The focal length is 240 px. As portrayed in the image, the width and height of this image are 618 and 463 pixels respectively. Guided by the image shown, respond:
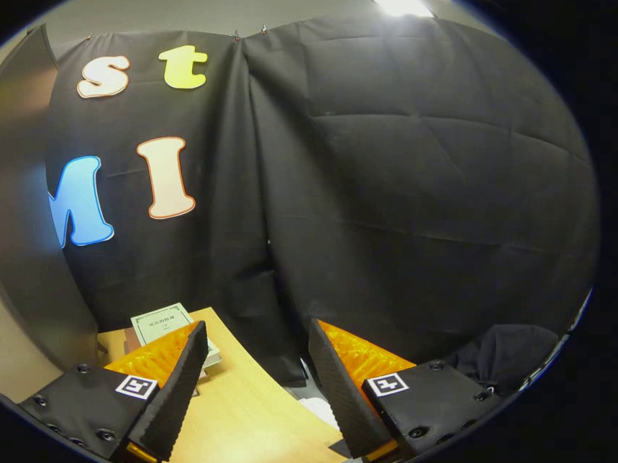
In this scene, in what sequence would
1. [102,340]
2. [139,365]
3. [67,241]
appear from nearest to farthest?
1. [139,365]
2. [67,241]
3. [102,340]

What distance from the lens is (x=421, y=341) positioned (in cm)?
63.6

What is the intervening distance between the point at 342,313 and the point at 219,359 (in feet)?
1.408

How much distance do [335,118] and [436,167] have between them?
320mm

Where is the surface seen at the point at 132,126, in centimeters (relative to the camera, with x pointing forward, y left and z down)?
(49.0, 52.9, -38.9)

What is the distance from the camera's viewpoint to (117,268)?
1.709 feet

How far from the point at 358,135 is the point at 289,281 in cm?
57.0

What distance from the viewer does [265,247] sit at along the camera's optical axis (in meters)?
0.823

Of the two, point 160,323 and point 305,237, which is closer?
point 160,323

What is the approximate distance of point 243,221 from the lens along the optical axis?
0.796 m

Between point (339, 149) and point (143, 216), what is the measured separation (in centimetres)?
64.1

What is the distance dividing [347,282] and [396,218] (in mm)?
266

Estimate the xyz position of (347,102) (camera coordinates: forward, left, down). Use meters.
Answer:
(0.573, -0.137, -0.421)

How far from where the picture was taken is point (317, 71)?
1.901 ft

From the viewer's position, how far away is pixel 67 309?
0.774 feet

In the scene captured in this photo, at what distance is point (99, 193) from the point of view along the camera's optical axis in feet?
1.480

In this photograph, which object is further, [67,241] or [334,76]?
[334,76]

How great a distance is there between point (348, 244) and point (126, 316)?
2.572ft

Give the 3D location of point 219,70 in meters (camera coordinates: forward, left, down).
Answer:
(0.662, 0.309, -0.745)

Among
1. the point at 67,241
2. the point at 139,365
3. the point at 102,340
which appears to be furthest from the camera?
the point at 102,340

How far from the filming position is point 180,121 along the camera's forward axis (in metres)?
0.613

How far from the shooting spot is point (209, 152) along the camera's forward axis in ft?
2.355

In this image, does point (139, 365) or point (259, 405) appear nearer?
point (139, 365)
